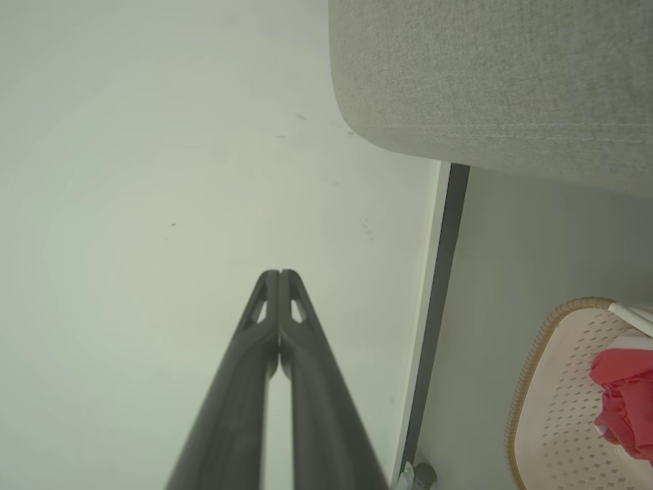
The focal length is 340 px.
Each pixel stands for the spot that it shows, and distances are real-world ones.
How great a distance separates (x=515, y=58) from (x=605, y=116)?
0.165 feet

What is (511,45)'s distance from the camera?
170mm

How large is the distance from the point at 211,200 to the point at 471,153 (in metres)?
0.48

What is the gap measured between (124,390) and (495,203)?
2.938ft

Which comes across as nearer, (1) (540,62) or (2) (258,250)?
(1) (540,62)

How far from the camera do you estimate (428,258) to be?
29.90 inches

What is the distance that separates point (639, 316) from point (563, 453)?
0.899ft

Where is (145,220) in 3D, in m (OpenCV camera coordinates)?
(-0.341, -0.048, 0.599)

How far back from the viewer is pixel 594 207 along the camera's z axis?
474 mm

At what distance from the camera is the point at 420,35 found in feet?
0.76

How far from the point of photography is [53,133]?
0.51 m

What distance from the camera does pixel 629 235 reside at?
0.43 m

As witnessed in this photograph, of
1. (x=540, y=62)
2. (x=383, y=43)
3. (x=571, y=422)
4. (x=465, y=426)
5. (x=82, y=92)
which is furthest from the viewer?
(x=465, y=426)

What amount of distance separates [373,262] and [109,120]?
563mm

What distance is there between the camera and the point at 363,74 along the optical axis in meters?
0.33

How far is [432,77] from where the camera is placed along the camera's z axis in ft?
0.78

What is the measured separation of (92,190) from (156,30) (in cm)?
28.3

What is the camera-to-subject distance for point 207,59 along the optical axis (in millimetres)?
537

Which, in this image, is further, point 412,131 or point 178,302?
point 178,302

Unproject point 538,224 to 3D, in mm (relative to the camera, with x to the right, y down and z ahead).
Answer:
(338, -31, 563)

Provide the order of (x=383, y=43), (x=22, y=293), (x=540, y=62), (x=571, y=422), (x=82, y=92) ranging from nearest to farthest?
(x=540, y=62), (x=383, y=43), (x=571, y=422), (x=82, y=92), (x=22, y=293)

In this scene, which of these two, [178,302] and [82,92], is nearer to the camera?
[82,92]

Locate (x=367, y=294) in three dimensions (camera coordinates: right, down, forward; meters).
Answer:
(0.093, 0.113, 0.765)
